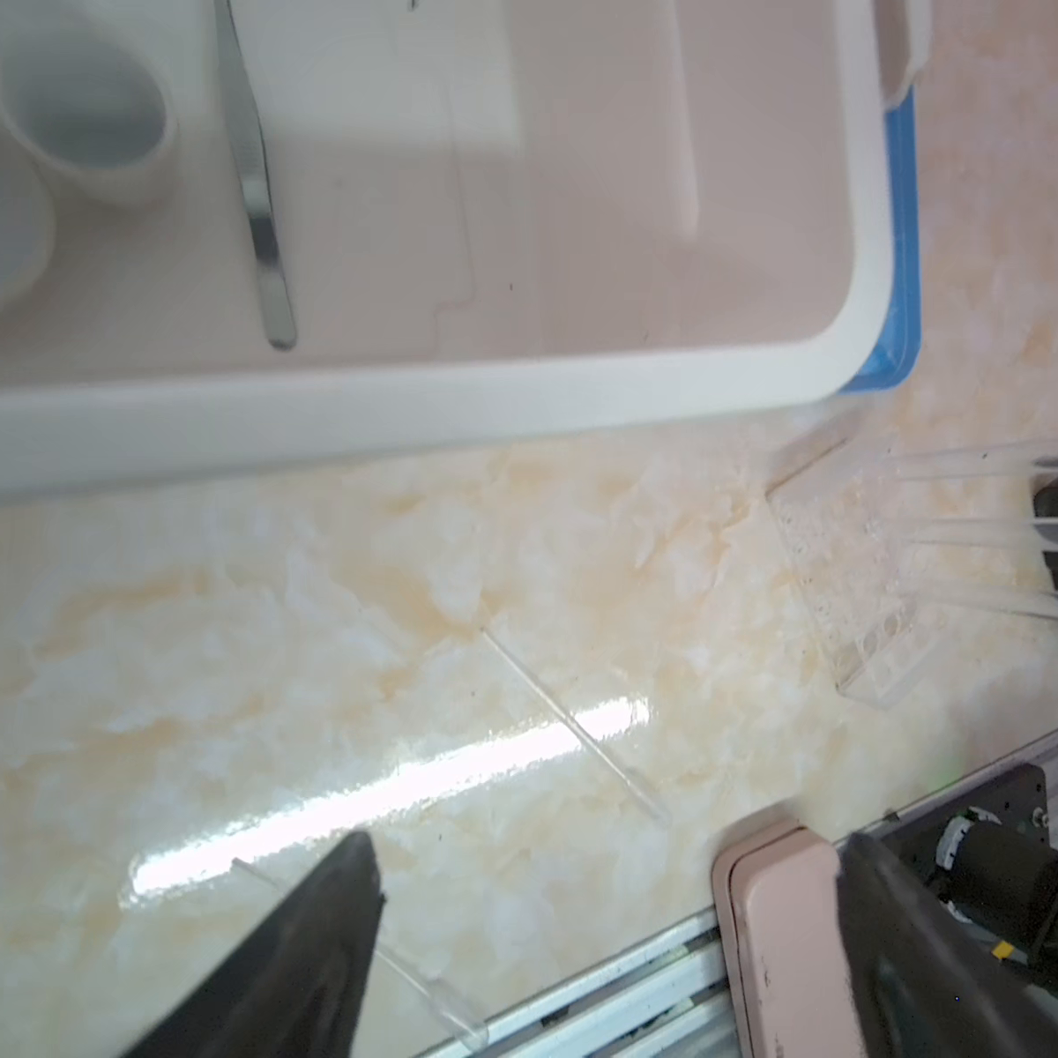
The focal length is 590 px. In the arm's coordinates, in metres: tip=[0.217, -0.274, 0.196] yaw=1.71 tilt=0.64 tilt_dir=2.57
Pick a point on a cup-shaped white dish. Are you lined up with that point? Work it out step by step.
Cup-shaped white dish: pixel (80, 93)
Going straight down, the gripper lands at: (410, 650)
Gap right in the image ≈ -0.105 m
Gap up in the image ≈ 0.179 m
Image right, in the arm's axes = (cos(yaw), sin(yaw)) = (cos(1.71), sin(1.71)) = (-0.139, 0.990)
Image up, in the arm's axes = (-sin(yaw), cos(yaw)) = (-0.990, -0.139)
Move = gap right * image right + gap up * image up = -0.105 * (-0.139, 0.990) + 0.179 * (-0.990, -0.139) = (-0.163, -0.129) m
Target = tip + move = (0.217, -0.274) + (-0.163, -0.129) = (0.054, -0.403) m
Length of the move = sqrt((-0.163)^2 + (-0.129)^2) = 0.208 m
Lined up (within 0.02 m)? 0.208 >= 0.02, so no
